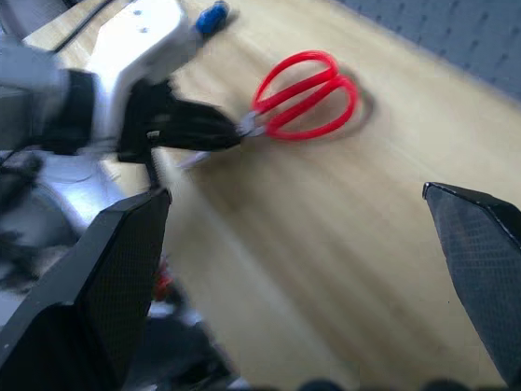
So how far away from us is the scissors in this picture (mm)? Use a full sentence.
Looking through the camera, the scissors is about 316 mm away.
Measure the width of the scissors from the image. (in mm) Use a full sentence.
The breadth of the scissors is about 88 mm.
